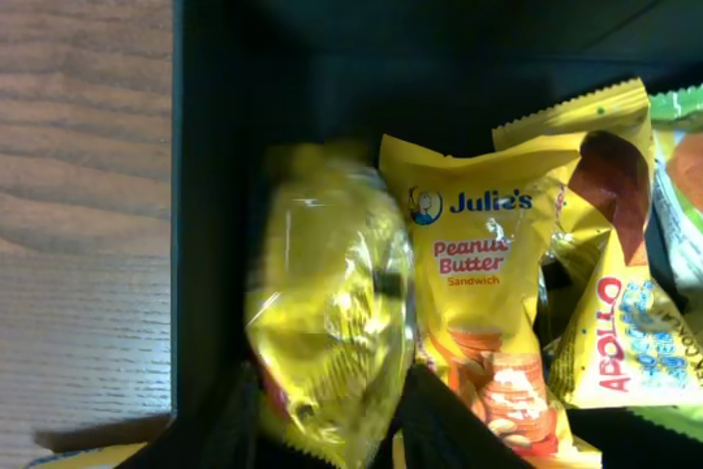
<question>Which way do you tap the crinkled yellow snack packet seen at <331, 300>, right or left in this view, to open the gap between it and the Apollo packet seen at <617, 327>?
A. left
B. right</question>
<answer>A.</answer>
<question>Cutting away the image from the top down, is the crinkled yellow snack packet seen at <331, 300> gone before the green packet seen at <702, 184>?
A. yes
B. no</question>
<answer>B.</answer>
<question>When the crinkled yellow snack packet seen at <331, 300> is pulled away from the green packet seen at <702, 184>, which side of the crinkled yellow snack packet seen at <331, 300> goes first, left or right?
A. right
B. left</question>
<answer>B.</answer>
